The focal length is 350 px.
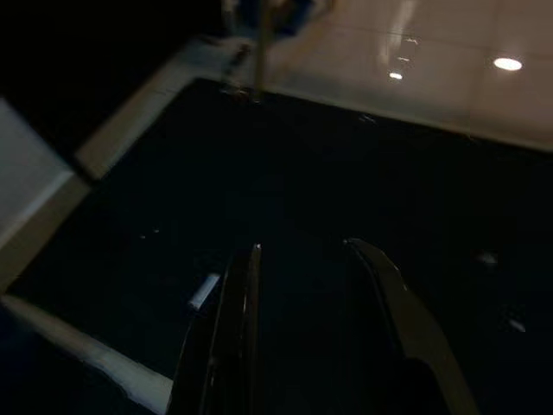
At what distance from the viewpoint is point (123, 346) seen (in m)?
0.788

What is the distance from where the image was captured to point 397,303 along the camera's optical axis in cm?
7.7

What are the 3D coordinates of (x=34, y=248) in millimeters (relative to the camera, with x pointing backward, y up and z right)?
(-940, -126, -654)

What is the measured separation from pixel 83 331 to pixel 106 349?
0.082m

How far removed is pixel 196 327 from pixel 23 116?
3.257 feet

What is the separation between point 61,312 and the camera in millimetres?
855

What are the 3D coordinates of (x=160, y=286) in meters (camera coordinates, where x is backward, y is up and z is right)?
(-0.845, -0.204, -0.283)

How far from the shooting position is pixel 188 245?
0.890 metres

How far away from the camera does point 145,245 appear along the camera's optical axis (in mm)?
911

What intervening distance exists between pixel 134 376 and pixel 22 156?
0.595 m

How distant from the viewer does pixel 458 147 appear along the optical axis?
0.966m

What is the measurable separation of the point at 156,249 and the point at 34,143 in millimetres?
404

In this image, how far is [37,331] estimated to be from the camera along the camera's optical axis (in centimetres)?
84.0

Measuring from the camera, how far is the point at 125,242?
3.034 feet

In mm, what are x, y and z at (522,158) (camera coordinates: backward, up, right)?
(-919, 112, 637)

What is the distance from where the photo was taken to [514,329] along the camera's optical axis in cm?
68.4

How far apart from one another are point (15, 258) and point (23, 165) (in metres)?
0.241

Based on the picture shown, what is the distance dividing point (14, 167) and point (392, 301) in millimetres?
1033
